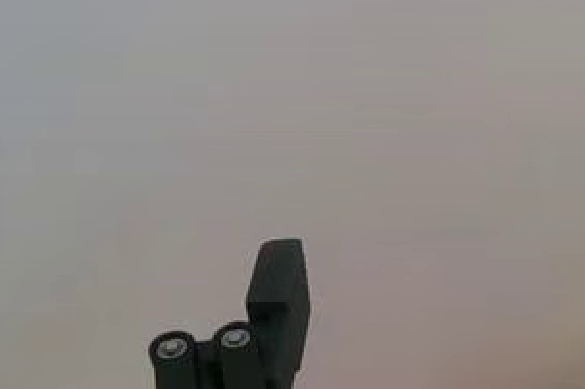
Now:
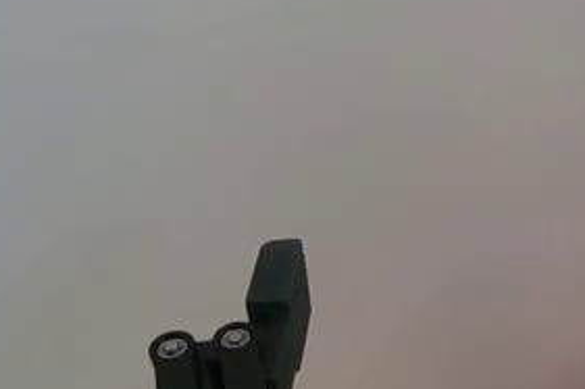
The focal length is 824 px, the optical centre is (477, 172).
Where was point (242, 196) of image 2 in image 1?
out of view
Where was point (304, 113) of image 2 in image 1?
out of view
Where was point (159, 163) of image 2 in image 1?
out of view
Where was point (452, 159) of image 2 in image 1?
[196, 190]
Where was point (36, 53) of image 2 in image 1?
out of view
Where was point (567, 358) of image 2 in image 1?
out of view
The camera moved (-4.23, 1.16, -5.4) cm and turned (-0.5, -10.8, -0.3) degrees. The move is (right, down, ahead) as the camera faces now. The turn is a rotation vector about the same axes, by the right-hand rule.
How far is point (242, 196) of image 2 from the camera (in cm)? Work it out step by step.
Same point in image 1: out of view, so can't triangulate
Depth: about 38.5 cm
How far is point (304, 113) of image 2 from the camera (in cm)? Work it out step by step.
Same point in image 1: out of view, so can't triangulate
Depth: about 39.6 cm
